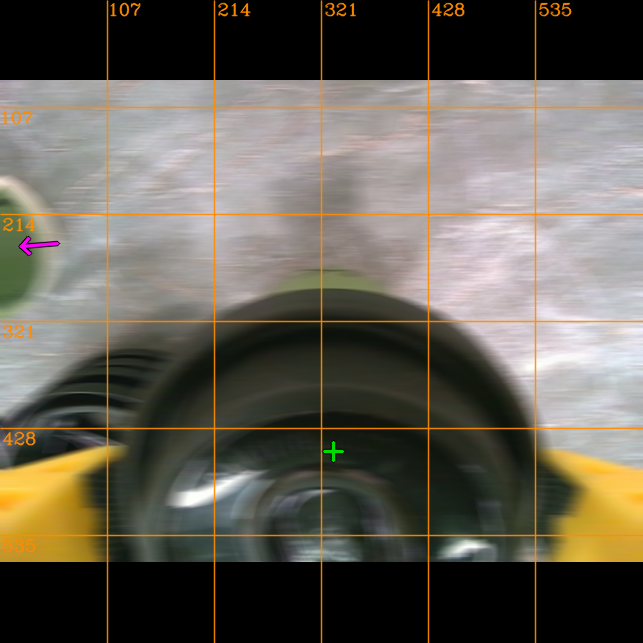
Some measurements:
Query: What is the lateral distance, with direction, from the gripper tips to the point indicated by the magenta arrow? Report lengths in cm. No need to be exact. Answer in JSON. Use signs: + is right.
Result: {"right_cm": -12}
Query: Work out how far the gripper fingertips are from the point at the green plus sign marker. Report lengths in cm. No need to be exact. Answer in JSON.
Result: {"result_cm": 3}
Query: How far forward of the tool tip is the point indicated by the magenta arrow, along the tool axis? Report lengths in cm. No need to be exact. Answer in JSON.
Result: {"result_cm": 8}
